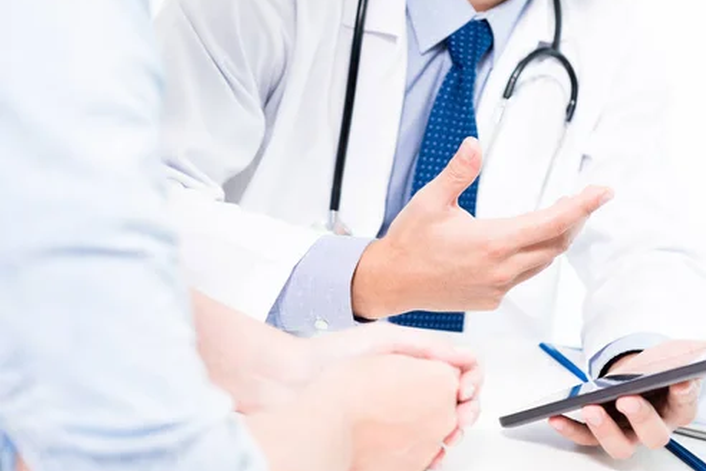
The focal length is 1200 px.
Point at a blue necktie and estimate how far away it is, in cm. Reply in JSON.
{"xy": [451, 138], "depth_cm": 106.0}
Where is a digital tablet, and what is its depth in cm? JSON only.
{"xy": [652, 378], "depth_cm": 68.7}
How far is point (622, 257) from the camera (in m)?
1.040
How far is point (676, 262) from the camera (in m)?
1.005
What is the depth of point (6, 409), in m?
0.505
